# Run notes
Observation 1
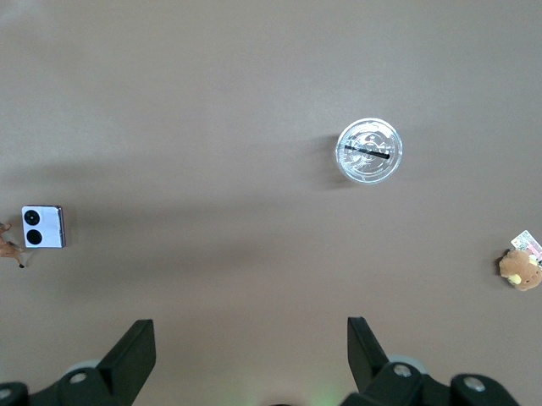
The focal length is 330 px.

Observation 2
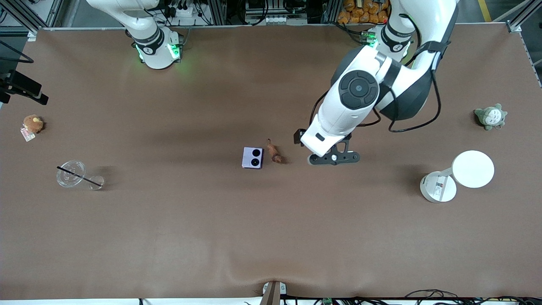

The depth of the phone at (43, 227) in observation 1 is 65.8 cm.
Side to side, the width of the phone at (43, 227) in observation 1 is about 8.2 cm.
